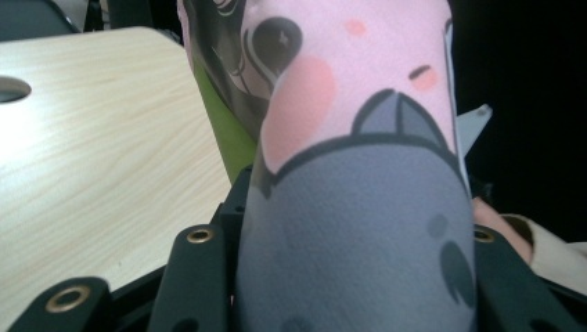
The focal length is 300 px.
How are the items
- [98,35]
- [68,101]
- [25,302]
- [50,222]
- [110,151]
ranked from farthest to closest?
[98,35] > [68,101] > [110,151] > [50,222] > [25,302]

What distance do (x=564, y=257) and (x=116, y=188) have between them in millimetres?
387

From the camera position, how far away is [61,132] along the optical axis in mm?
285

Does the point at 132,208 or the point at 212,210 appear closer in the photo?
the point at 132,208

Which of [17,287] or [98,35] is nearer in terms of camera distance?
[17,287]

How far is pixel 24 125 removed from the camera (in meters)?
0.28

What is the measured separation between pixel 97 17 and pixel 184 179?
0.72 metres

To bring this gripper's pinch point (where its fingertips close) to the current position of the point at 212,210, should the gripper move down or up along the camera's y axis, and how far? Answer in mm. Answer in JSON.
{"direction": "down", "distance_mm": 34}

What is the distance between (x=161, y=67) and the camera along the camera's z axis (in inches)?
16.62

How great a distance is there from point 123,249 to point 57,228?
5.0 cm

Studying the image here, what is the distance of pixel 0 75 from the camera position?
0.31m

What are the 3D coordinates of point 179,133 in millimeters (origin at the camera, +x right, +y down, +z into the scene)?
(-129, -37, 338)

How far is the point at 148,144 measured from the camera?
0.31m

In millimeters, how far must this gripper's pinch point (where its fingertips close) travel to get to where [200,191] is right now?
204

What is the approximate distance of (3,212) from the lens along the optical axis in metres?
0.22

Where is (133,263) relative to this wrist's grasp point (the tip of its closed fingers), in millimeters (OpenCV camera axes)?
(-129, 65, 110)

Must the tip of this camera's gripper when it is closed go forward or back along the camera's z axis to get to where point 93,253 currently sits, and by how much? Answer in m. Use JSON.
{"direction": "forward", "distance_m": 0.105}

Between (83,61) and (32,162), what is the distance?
0.18 meters

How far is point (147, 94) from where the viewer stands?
0.37 metres

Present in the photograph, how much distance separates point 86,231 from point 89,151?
0.09 metres

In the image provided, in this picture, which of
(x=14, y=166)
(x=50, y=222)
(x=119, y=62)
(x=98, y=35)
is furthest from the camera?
(x=98, y=35)

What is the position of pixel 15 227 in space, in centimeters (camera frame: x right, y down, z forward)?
(-19.9, 4.4, 21.4)

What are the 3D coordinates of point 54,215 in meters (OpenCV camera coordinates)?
(-0.184, 0.038, 0.229)

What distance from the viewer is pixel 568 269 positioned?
24.7cm

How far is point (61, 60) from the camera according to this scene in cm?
36.1

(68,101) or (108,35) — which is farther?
(108,35)

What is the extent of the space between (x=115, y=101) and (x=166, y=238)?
19.1cm
